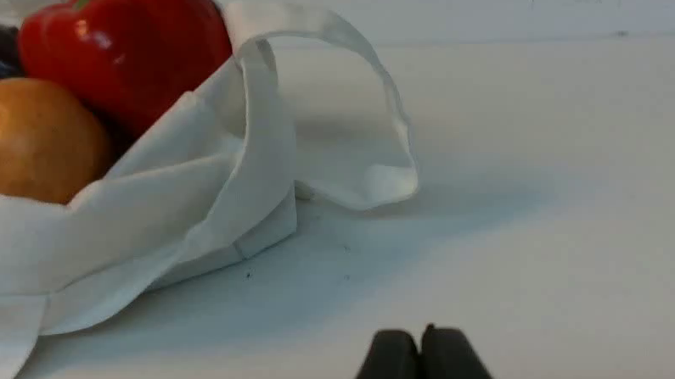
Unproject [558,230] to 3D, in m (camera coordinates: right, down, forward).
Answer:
(0.104, 0.019, 0.358)

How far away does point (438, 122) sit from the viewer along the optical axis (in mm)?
445

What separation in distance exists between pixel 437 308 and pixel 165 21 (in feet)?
0.51

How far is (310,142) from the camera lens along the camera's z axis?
1.412ft

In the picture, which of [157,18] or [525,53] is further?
[525,53]

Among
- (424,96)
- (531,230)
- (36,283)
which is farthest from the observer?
(424,96)

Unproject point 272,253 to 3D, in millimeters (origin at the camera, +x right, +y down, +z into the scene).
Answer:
(-29, 29, 352)

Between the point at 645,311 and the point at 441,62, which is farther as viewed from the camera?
the point at 441,62

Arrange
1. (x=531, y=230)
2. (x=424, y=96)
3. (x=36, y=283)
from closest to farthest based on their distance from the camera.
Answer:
(x=36, y=283) → (x=531, y=230) → (x=424, y=96)

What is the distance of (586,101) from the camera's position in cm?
45.5

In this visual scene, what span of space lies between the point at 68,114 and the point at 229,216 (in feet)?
0.22

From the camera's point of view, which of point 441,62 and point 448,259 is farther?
point 441,62

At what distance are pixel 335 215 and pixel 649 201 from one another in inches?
6.08

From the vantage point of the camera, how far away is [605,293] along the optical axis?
1.053 feet

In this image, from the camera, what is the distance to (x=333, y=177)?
0.39m

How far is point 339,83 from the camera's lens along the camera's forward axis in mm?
490

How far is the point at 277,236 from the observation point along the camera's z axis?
356 millimetres

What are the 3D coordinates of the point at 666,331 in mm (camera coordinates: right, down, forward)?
(130, 57, 301)

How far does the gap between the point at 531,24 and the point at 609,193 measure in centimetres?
18.0

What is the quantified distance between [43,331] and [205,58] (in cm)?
12.0

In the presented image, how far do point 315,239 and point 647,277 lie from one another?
0.15 metres

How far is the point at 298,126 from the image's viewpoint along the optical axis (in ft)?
1.46

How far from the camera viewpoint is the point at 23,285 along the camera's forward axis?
27.6 cm
